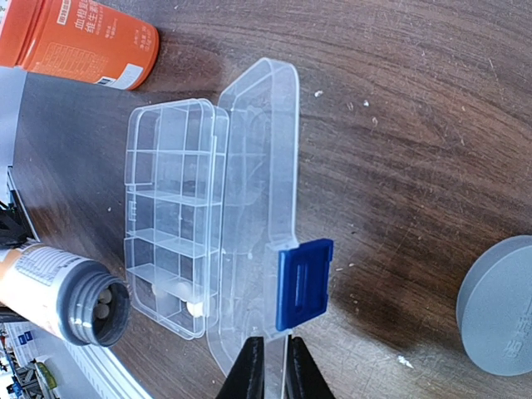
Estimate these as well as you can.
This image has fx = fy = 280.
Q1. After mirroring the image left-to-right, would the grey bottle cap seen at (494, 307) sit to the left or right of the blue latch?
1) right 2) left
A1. 2

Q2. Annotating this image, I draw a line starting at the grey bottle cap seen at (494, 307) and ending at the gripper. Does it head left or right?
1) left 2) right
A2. 1

